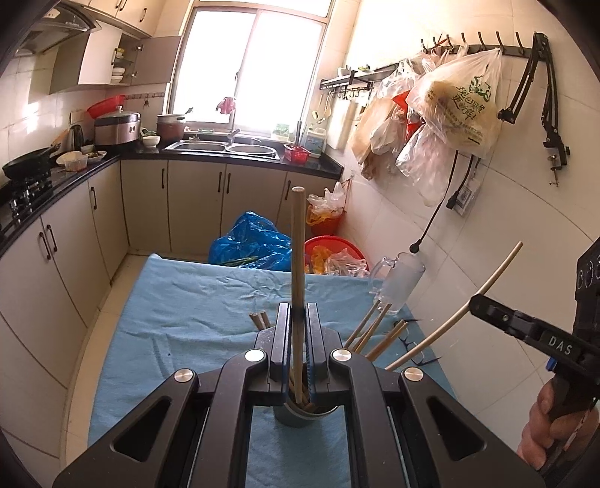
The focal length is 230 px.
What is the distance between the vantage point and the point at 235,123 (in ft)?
5.298

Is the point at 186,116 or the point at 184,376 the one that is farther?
the point at 186,116

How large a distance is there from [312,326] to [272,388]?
0.126 feet

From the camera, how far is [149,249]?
1.455 meters

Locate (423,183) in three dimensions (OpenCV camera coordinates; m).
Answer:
(0.390, -0.210, 0.624)

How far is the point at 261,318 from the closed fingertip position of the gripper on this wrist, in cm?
10.4

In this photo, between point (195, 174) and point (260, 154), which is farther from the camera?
point (260, 154)

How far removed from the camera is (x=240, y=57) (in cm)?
131.8

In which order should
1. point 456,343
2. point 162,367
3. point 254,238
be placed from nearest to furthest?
1. point 162,367
2. point 456,343
3. point 254,238

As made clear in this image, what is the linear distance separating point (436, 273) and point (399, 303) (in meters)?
0.218

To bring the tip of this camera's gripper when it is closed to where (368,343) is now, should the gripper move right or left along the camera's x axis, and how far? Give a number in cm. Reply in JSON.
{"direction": "right", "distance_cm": 15.3}

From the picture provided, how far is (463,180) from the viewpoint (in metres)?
0.529

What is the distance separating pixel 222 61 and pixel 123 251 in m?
1.651

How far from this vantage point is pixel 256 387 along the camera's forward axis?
0.069 metres

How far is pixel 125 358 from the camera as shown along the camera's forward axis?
28.5cm

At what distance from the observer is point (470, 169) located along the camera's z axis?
20.02 inches

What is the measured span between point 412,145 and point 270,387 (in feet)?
2.397

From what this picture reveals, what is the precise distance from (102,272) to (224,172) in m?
0.987

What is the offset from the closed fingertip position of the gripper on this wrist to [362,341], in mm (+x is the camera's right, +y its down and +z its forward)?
(82, 82, 142)

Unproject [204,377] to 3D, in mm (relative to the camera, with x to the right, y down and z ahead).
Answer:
(-35, 47, 71)

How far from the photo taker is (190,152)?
1189 mm

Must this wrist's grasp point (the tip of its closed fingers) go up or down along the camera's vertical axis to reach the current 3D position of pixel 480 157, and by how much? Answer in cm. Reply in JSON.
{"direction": "up", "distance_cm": 28.4}

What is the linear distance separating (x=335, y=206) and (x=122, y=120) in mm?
1396

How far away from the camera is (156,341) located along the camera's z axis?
0.339 m

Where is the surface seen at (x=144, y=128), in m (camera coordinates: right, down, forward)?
(-1.212, -0.957, 1.337)

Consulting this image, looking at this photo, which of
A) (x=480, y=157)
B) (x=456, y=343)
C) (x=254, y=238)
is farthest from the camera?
(x=254, y=238)
